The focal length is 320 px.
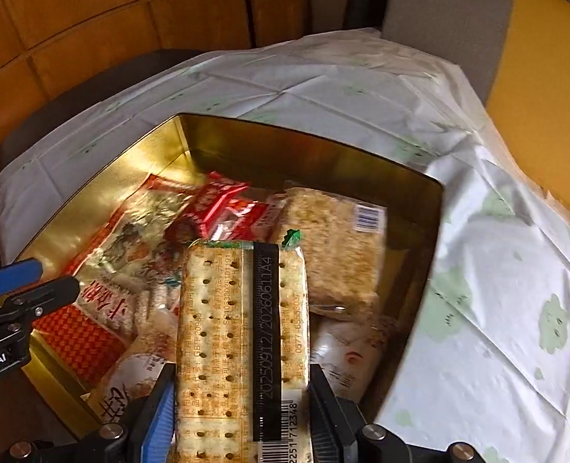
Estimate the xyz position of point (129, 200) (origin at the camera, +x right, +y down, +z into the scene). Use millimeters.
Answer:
(-153, -36, 287)

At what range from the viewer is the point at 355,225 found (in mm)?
216

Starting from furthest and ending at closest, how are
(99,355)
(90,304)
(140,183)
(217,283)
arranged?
(140,183) → (90,304) → (99,355) → (217,283)

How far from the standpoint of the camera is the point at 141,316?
194 millimetres

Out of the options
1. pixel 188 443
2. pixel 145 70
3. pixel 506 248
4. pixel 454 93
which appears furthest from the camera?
pixel 145 70

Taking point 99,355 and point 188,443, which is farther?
point 99,355

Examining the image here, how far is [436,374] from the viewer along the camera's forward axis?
0.181 meters

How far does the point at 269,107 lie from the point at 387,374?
1.194ft

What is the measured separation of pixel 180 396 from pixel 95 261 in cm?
20.3

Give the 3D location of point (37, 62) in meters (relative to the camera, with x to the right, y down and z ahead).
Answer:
(-0.618, -0.500, 0.561)

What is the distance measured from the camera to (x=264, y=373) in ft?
0.316

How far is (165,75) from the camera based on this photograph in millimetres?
554

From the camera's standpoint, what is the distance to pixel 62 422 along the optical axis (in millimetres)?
109

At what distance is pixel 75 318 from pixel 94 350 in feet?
0.119

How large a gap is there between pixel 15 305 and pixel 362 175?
0.263 m

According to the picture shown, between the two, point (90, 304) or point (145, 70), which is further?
point (145, 70)

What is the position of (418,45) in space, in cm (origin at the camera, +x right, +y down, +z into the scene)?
(40.3, -55.7, 75.1)

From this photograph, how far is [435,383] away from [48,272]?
12.70 inches

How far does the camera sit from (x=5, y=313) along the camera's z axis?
102 mm

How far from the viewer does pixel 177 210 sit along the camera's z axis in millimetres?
260

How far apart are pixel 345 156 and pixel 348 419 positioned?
220mm

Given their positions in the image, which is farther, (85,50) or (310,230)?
(85,50)

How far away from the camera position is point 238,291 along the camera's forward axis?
110 mm
